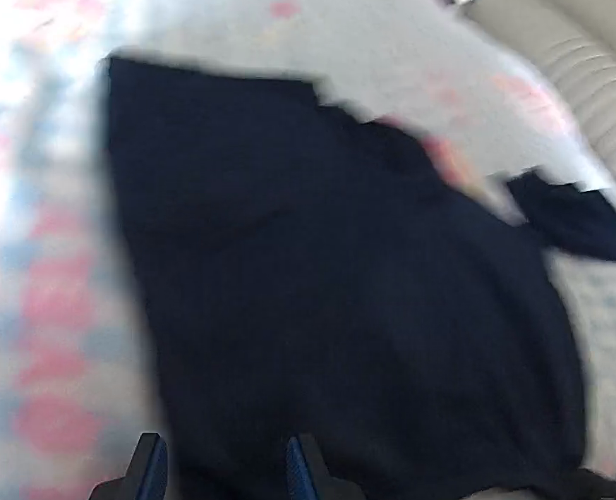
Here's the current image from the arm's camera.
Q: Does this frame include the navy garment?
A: Yes
